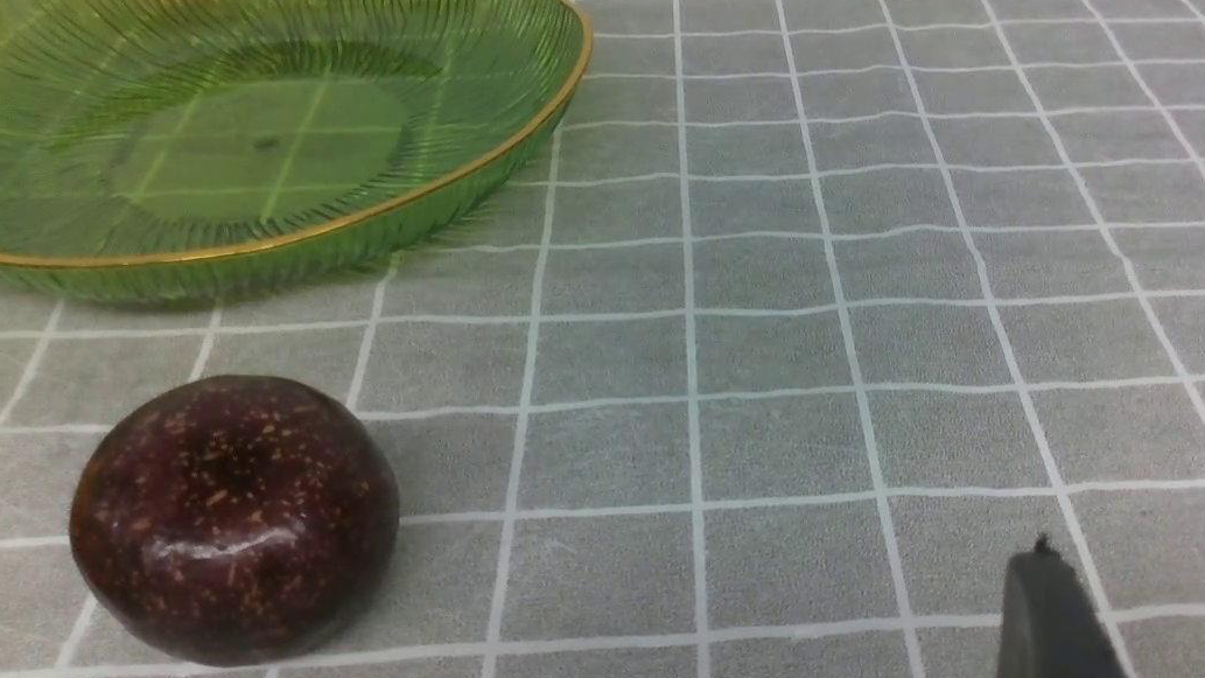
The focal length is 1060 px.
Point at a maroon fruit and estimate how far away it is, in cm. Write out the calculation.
Position in the image: (235, 514)
Edges: (150, 400), (321, 640)
Size in the image = sqrt((321 - 150)**2 + (640 - 400)**2) = 295 px
Actual size ~ 6.6 cm
Depth = focal length * actual size / size in the image = 1060 * 6.6 / 295 = 23.7 cm
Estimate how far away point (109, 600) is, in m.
0.222
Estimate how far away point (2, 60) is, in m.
0.400
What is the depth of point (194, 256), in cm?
30.7
